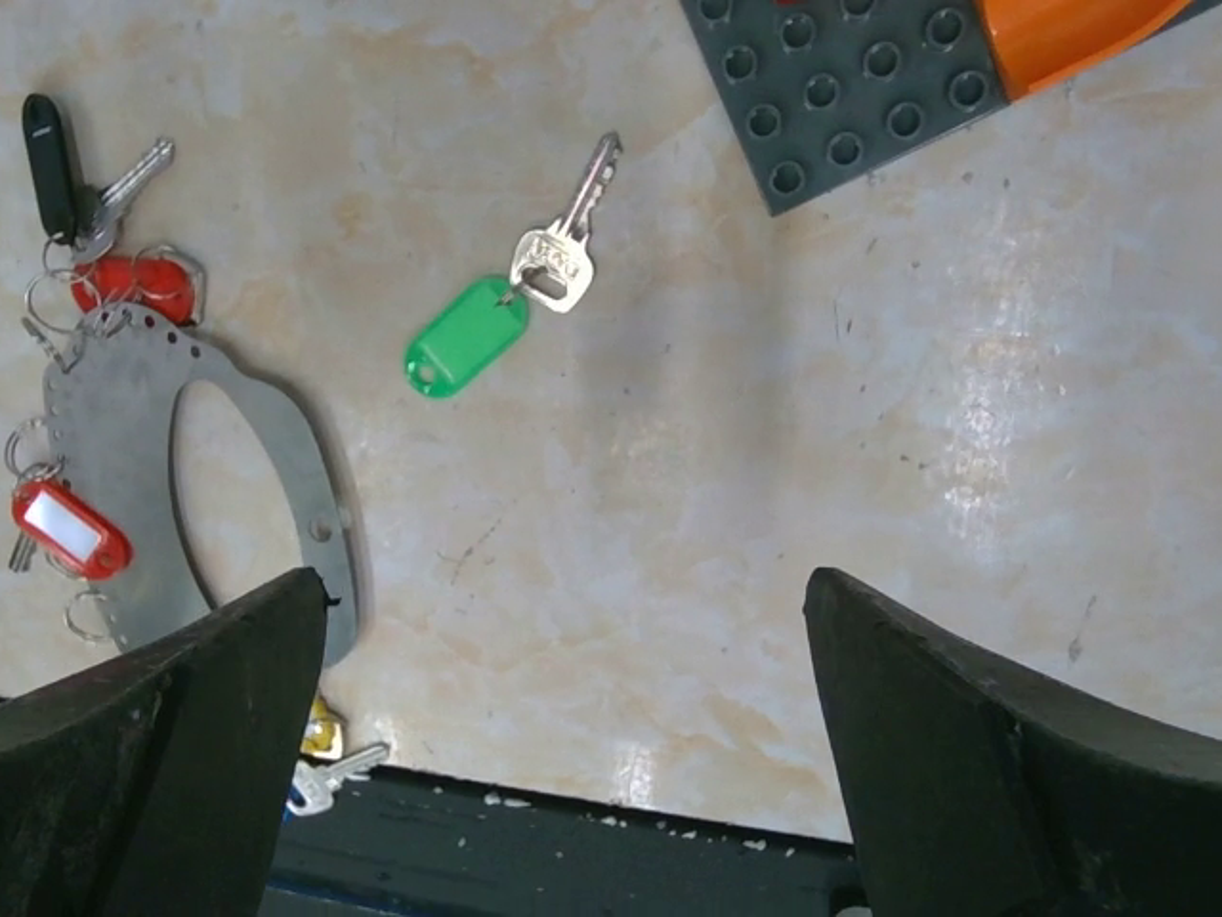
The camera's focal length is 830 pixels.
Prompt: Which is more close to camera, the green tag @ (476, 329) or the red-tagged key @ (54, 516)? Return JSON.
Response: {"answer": "green tag"}

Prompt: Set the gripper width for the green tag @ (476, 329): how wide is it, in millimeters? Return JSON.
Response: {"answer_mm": 21}

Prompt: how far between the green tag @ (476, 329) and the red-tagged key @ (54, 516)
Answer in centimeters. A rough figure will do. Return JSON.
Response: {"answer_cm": 19}

